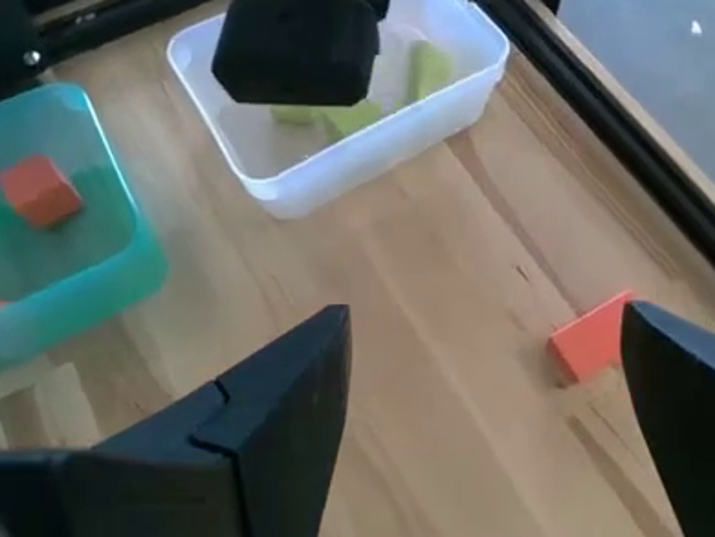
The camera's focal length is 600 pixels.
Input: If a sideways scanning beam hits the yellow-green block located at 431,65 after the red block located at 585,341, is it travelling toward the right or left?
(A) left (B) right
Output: (A)
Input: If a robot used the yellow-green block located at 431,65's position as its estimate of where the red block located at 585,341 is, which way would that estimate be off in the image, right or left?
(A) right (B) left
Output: (B)
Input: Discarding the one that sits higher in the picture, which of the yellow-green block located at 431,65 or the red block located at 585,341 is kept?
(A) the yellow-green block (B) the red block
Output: (B)
